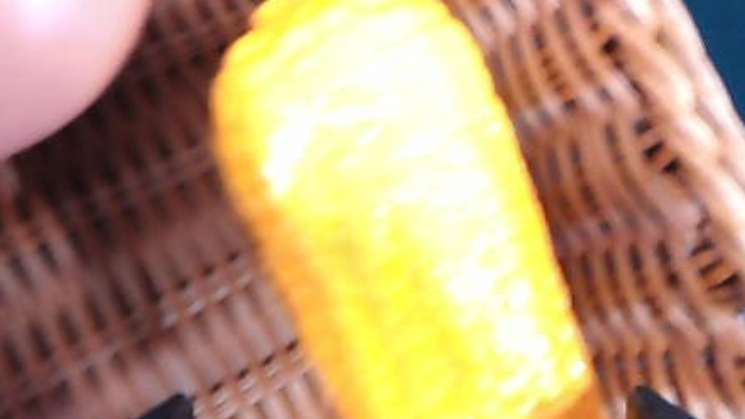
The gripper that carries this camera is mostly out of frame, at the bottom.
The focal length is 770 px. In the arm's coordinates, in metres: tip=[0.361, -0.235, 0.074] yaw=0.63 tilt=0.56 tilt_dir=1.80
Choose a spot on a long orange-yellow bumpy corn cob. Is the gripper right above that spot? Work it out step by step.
Long orange-yellow bumpy corn cob: pixel (426, 347)
Where the gripper would land: (419, 411)
Gap right in the image: about 0.000 m
Gap up in the image: about 0.010 m
Image right, in the arm's axes = (cos(yaw), sin(yaw)) = (cos(0.63), sin(0.63)) = (0.808, 0.589)
Image up, in the arm's axes = (-sin(yaw), cos(yaw)) = (-0.589, 0.808)
Move = gap right * image right + gap up * image up = 0.000 * (0.808, 0.589) + 0.010 * (-0.589, 0.808) = (-0.006, 0.008) m
Goal = tip + move = (0.361, -0.235) + (-0.006, 0.008) = (0.355, -0.227) m
Length of the move = sqrt((-0.006)^2 + 0.008^2) = 0.010 m
Lined up (within 0.02 m)? 0.010 < 0.02, so yes
